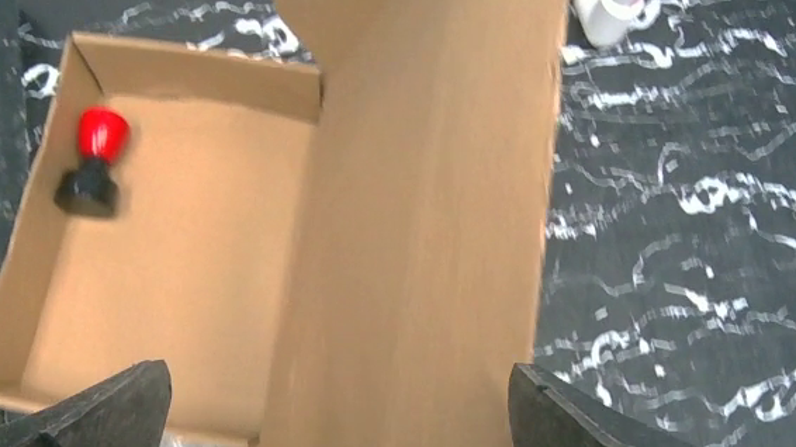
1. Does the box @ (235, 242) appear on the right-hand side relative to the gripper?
no
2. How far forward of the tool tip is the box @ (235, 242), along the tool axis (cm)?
25.0
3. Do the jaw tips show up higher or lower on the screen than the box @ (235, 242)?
lower
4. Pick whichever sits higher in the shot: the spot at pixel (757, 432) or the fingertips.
the fingertips
